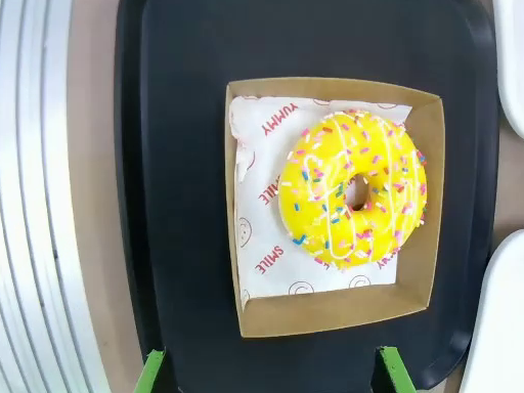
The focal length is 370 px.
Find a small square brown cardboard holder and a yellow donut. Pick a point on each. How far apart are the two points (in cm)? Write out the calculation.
Small square brown cardboard holder: pixel (314, 312), depth ≈ 23.8 cm
Yellow donut: pixel (351, 143), depth ≈ 19.4 cm
Difference in the image plane ≈ 10.1 cm
Depth difference = 23.8 − 19.4 = 4.4 cm
Straight-line distance = √(difference in the image plane² + depth difference²) = √(10.1² + 4.4²) = 11.0 cm
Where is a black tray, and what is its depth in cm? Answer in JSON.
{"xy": [189, 41], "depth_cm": 19.5}
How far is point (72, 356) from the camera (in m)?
0.223
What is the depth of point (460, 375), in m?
0.323
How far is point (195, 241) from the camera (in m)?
0.229
